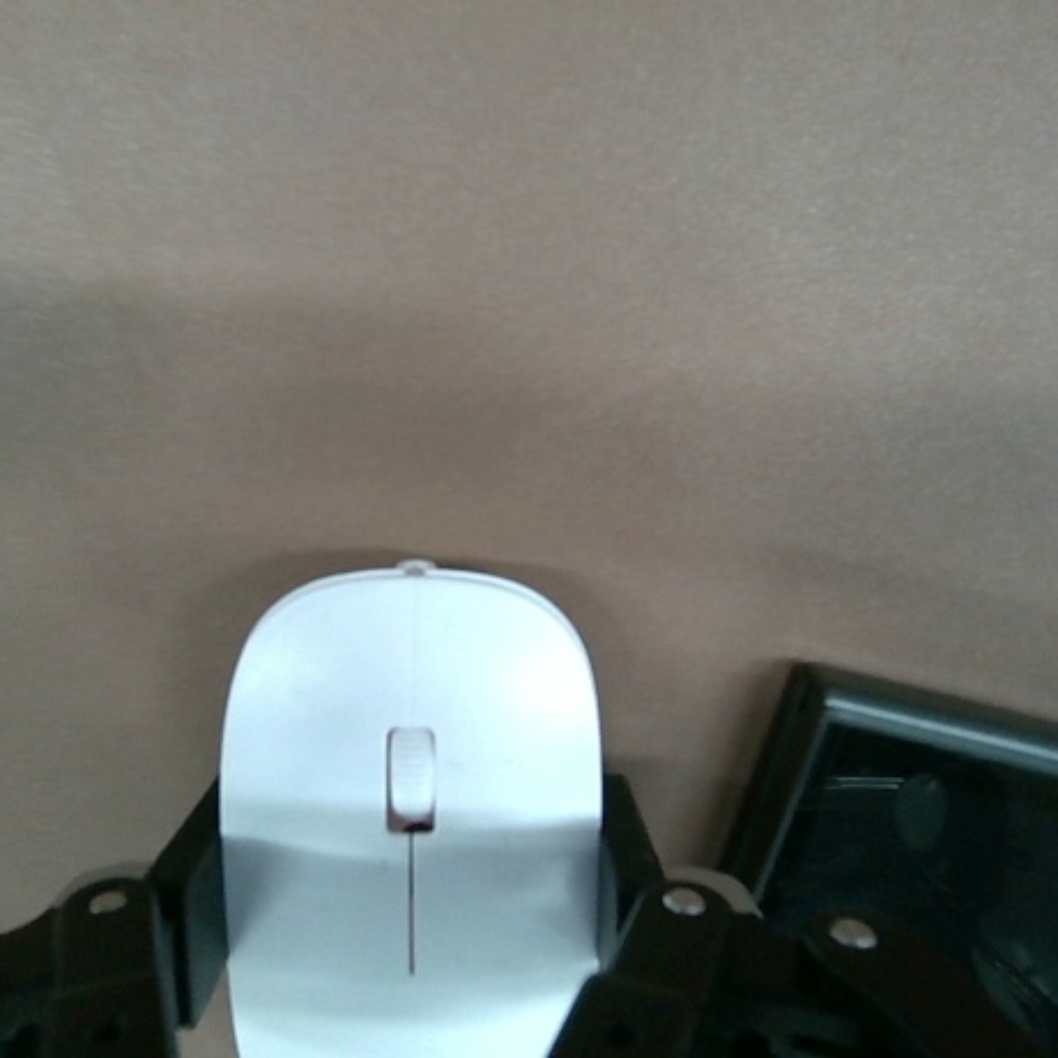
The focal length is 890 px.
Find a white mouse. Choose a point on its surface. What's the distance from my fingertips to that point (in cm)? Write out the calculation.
Where the fingertips would meet: pixel (420, 852), depth ≈ 16.4 cm
White mouse: pixel (410, 771), depth ≈ 13.1 cm
Ahead = object depth − fingertip depth = 13.1 − 16.4 = -3.3 cm
Right of the fingertips ≈ 0.1 cm
Down from the fingertips ≈ -2.5 cm
Total distance = √(ahead² + right² + down²) = √((-3.3)² + 0.1² + (-2.5)²) = 4.1 cm
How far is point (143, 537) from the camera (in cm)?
14.5
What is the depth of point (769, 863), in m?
0.144
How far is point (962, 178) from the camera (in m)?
0.130
